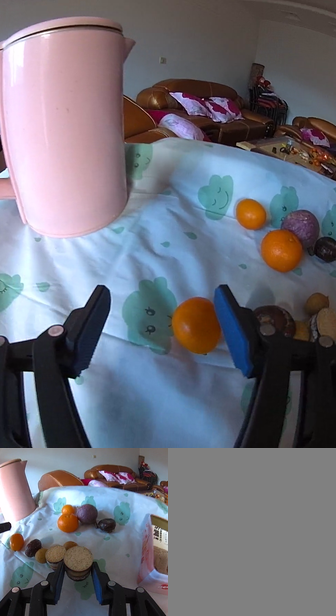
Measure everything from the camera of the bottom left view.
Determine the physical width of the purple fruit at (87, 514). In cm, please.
about 5.0 centimetres
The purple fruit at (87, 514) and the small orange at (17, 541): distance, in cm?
about 16.0 centimetres
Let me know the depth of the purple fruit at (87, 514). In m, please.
about 0.202 metres
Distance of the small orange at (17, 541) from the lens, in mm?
about 179 millimetres
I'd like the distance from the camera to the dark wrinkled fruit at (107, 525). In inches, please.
about 7.5 inches
